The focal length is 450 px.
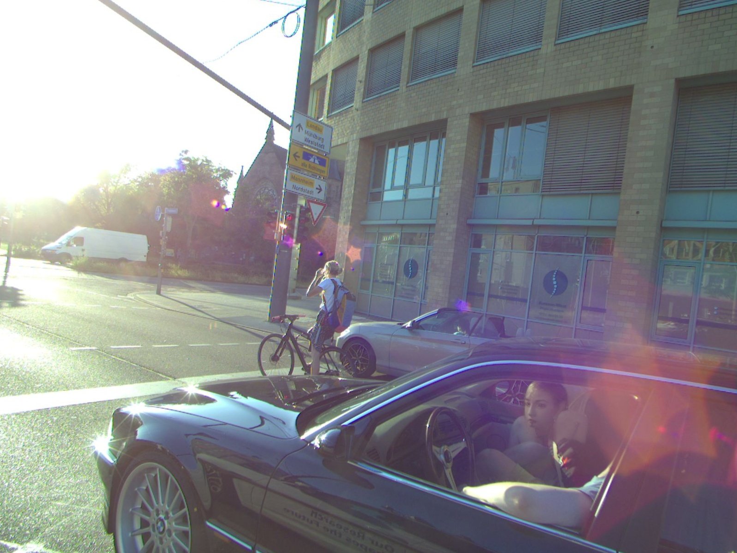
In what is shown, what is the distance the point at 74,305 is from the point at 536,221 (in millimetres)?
12851

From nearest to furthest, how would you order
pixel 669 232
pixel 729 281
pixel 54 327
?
1. pixel 54 327
2. pixel 729 281
3. pixel 669 232

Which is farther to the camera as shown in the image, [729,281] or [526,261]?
[526,261]

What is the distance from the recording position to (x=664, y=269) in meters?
10.9

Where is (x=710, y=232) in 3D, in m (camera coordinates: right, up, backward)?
(8.05, 1.01, -10.42)

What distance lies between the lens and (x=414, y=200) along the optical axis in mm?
19800

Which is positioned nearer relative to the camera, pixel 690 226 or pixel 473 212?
pixel 690 226

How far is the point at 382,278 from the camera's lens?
17.8 m

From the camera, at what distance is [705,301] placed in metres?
10.4

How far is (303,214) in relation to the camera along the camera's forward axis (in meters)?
23.5

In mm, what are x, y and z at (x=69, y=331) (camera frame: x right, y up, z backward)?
(-5450, -961, -8496)

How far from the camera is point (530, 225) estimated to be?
512 inches

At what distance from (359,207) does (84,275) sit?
15.5 m

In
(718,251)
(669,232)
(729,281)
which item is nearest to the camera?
(729,281)

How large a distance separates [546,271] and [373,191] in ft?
27.2

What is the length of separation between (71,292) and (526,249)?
15755 mm

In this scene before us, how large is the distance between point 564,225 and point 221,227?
5684 centimetres

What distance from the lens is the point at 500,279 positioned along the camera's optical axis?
14.0 meters

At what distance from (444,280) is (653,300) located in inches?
227

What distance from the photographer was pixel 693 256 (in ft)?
42.5

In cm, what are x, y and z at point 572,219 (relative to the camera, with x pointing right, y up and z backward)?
(569, 152, -1249)

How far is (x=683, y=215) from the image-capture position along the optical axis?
1080 centimetres

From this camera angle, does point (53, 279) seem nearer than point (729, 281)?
No
